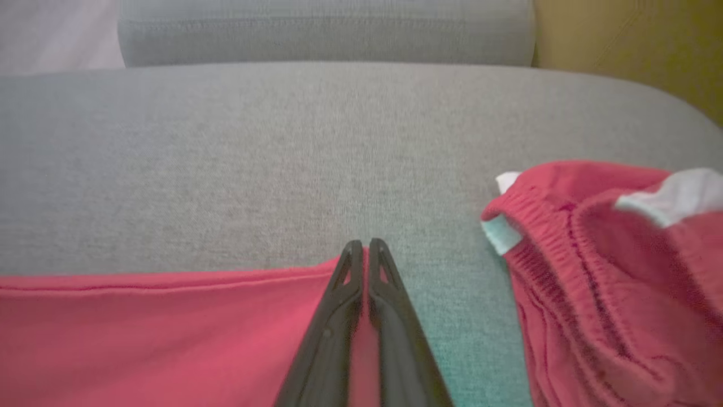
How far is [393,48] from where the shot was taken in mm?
321

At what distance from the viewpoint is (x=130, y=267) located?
13.3 centimetres

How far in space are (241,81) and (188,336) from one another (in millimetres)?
183

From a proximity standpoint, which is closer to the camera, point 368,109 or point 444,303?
point 444,303

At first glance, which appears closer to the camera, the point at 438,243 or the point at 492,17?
the point at 438,243

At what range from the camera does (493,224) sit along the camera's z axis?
5.19 inches

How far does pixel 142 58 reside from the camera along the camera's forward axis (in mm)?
335

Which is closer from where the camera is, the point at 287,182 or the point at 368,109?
the point at 287,182

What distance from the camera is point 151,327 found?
0.380 ft

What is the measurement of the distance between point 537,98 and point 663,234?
0.153m

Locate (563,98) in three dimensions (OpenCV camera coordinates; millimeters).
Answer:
(157, -99, 211)

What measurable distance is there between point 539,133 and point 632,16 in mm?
239

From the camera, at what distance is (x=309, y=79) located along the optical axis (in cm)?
21.1

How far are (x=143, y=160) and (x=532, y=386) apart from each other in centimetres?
23.6

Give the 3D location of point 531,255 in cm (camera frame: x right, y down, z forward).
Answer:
(7.8, 1.4, 12.7)

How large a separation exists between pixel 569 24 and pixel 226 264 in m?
0.463

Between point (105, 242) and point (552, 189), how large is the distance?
0.714 feet

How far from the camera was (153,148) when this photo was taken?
16.9cm

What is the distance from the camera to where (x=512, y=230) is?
0.132 m

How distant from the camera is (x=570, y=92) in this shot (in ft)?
0.710

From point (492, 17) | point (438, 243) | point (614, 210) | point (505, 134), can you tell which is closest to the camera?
point (614, 210)

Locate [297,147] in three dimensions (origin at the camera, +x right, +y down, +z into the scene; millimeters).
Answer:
(-39, -48, 170)

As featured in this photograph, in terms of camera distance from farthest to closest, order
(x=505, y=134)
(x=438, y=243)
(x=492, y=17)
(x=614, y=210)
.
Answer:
(x=492, y=17) > (x=505, y=134) > (x=438, y=243) > (x=614, y=210)
